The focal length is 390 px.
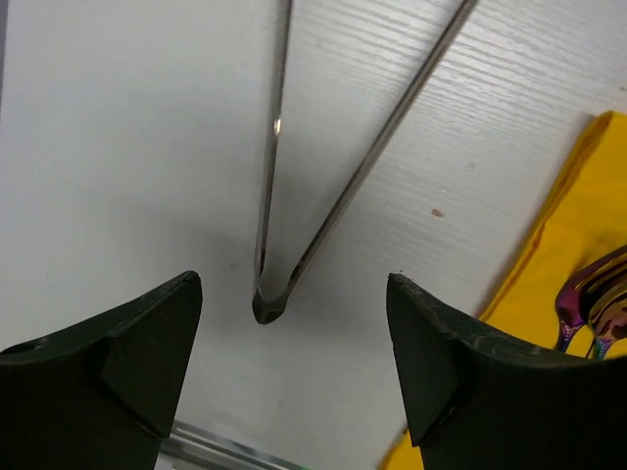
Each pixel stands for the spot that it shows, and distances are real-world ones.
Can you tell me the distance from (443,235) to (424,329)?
4.79 inches

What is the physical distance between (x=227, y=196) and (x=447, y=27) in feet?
0.46

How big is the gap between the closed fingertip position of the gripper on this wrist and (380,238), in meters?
0.08

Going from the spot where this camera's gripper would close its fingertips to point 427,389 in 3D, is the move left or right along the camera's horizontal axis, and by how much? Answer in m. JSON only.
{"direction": "right", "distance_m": 0.037}

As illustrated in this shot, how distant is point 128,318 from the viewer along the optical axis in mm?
97

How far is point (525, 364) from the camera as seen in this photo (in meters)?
0.06

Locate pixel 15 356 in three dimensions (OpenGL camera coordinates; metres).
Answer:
(-0.054, -0.022, -0.070)

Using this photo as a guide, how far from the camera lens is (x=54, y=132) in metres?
0.22

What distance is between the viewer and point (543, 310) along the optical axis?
212 mm

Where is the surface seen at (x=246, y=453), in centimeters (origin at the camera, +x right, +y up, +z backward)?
(-4.4, -15.8, -27.9)

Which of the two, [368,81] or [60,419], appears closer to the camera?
[60,419]

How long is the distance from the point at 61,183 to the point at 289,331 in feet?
0.54

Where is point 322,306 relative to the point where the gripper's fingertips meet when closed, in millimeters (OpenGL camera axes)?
(15, -25, -84)

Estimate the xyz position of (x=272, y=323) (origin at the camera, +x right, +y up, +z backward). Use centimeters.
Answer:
(-2.1, -5.3, -24.1)

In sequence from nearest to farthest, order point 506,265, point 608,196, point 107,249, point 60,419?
point 60,419 → point 608,196 → point 506,265 → point 107,249

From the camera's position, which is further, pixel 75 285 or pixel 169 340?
pixel 75 285

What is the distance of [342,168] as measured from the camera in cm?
20.6

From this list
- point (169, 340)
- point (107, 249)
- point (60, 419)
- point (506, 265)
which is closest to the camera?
point (60, 419)

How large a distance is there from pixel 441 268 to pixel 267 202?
0.10m

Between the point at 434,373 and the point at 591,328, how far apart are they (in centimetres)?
17.1

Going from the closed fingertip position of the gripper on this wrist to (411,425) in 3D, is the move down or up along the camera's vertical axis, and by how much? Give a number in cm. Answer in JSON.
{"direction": "down", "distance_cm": 3.9}

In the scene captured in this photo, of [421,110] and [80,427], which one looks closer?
[80,427]

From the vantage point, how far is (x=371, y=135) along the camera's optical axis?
199mm

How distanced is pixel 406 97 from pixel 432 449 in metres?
0.16

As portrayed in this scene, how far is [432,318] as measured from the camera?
96mm

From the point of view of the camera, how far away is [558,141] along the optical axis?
18.9 centimetres

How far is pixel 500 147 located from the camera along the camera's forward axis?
19.3 centimetres
